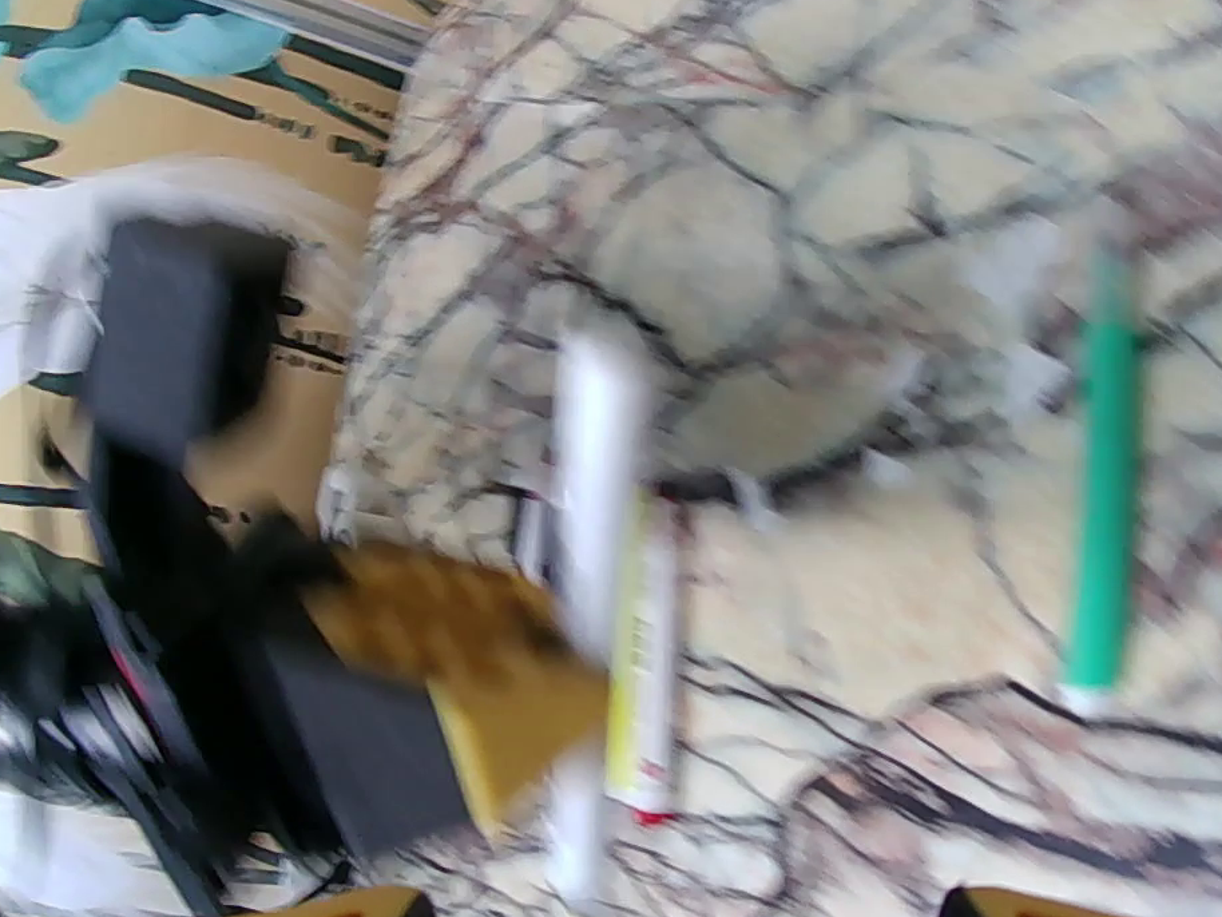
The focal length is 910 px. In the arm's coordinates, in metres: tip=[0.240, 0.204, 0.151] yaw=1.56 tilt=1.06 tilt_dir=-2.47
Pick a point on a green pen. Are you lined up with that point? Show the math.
Green pen: pixel (1091, 661)
Where the gripper would land if it went straight down: (1173, 730)
Gap right in the image: about -0.018 m
Gap up in the image: about 0.020 m
Image right, in the arm's axes = (cos(yaw), sin(yaw)) = (cos(1.56), sin(1.56)) = (0.011, 1.000)
Image up, in the arm's axes = (-sin(yaw), cos(yaw)) = (-1.000, 0.011)
Move = gap right * image right + gap up * image up = -0.018 * (0.011, 1.000) + 0.020 * (-1.000, 0.011) = (-0.020, -0.018) m
Target = tip + move = (0.240, 0.204) + (-0.020, -0.018) = (0.220, 0.186) m
Distance to move = sqrt((-0.020)^2 + (-0.018)^2) = 0.027 m
Lined up (within 0.02 m)? 0.027 >= 0.02, so no
